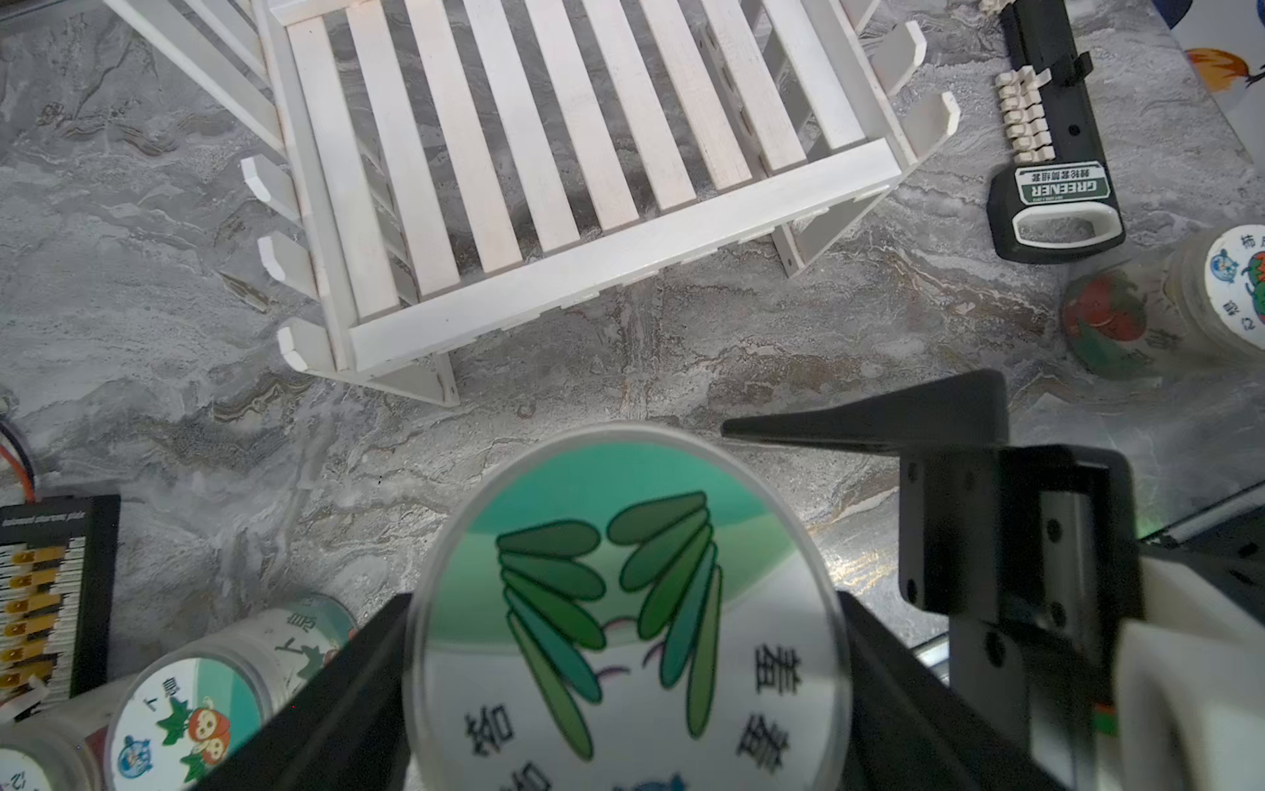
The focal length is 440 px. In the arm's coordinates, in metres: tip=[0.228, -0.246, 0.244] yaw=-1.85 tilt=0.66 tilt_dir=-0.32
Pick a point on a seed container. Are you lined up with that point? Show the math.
Seed container: at (627, 638)
Spot straight below the gripper: (623, 621)
Offset right in the image: about 0.000 m
Offset up in the image: about 0.002 m
Image right, in the arm's axes = (cos(yaw), sin(yaw)) = (cos(-1.85), sin(-1.85)) = (-0.276, -0.961)
Image up, in the arm's axes = (-sin(yaw), cos(yaw)) = (0.961, -0.276)
Move = offset right * image right + offset up * image up = 0.000 * (-0.276, -0.961) + 0.002 * (0.961, -0.276) = (0.002, -0.001) m
Target = tip + move = (0.228, -0.246) + (0.002, -0.001) = (0.230, -0.247) m
Distance to move = sqrt(0.002^2 + (-0.001)^2) = 0.002 m
Lined up (within 0.02 m)? 0.002 < 0.02, so yes
